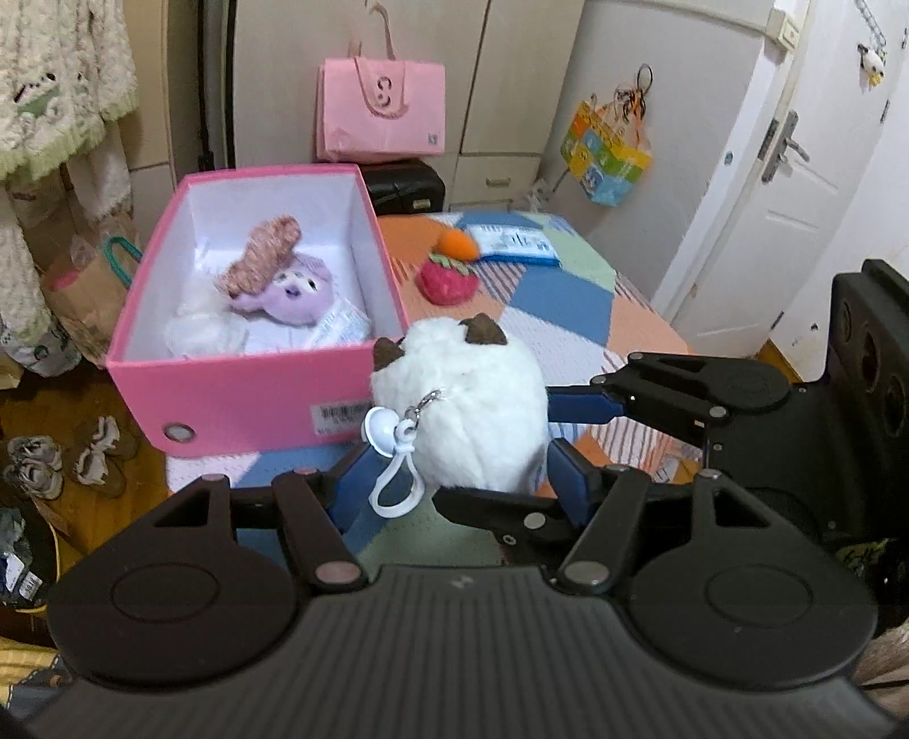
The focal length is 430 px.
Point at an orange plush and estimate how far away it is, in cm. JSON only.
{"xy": [458, 245], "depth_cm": 51.1}
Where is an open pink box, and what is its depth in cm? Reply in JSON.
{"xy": [245, 398], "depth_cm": 24.9}
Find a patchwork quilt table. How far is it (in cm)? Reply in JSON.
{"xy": [568, 307], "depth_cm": 50.5}
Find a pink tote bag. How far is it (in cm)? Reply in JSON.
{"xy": [381, 111], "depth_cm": 91.1}
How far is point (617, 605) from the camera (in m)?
0.050
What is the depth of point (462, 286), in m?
0.454
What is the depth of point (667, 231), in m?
1.001
